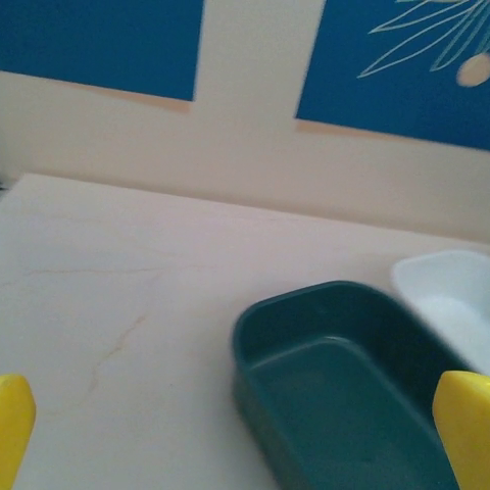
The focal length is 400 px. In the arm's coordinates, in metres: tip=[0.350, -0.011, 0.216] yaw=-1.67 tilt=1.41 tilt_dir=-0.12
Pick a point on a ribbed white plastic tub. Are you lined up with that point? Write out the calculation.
Ribbed white plastic tub: at (478, 303)
Spot straight below the gripper: below the picture
Offset right in the picture ~ 0.302 m
Offset up in the picture ~ 0.263 m
Picture right, in the arm's axes = (cos(yaw), sin(yaw)) = (cos(-1.67), sin(-1.67)) = (-0.099, -0.995)
Picture up, in the arm's axes = (-sin(yaw), cos(yaw)) = (0.995, -0.099)
Move = offset right * picture right + offset up * picture up = 0.302 * (-0.099, -0.995) + 0.263 * (0.995, -0.099) = (0.232, -0.327) m
Goal = tip + move = (0.350, -0.011) + (0.232, -0.327) = (0.582, -0.338) m
Distance to move = sqrt(0.232**2 + (-0.327)**2) = 0.401 m
Lined up (within 0.02 m)? 0.401 >= 0.02, so no
